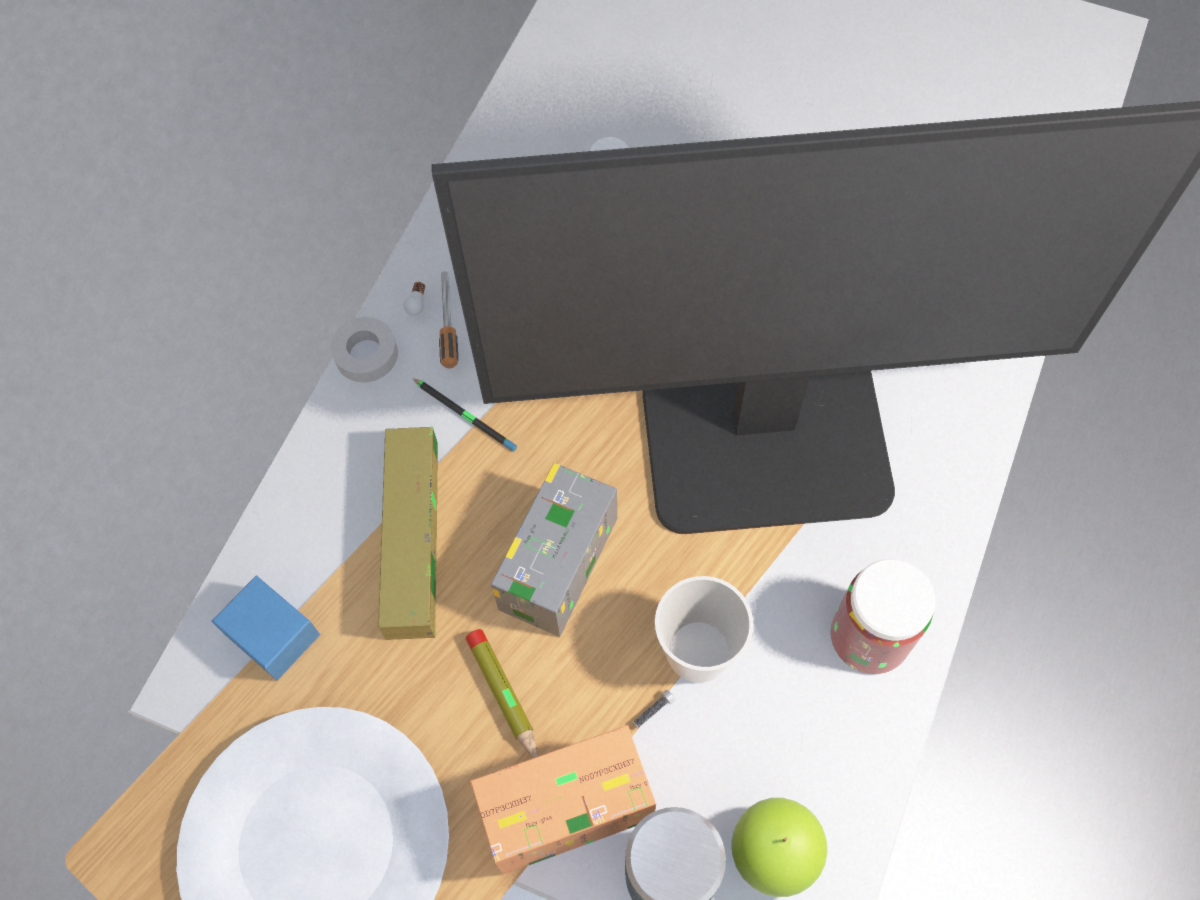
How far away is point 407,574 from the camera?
1095mm

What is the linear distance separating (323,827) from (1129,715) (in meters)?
1.188

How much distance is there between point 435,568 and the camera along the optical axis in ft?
3.712

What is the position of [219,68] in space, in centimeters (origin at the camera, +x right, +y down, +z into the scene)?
(-68.2, -68.3, 225.8)

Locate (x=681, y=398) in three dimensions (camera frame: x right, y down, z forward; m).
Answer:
(0.077, -0.049, 1.194)

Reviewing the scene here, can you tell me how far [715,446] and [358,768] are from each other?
0.427 meters

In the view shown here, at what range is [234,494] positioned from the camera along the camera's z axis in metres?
1.906

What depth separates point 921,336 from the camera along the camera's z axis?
1.014 m

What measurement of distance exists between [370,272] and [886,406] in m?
1.114

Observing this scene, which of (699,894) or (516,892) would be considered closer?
(699,894)

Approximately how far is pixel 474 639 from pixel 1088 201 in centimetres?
60.0

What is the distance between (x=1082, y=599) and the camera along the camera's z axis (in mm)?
1811

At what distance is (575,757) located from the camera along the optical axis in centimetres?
98.7

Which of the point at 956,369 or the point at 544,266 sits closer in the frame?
the point at 544,266

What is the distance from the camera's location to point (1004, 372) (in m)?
1.212

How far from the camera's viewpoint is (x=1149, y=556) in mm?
1837

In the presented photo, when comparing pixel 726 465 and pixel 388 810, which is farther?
pixel 726 465
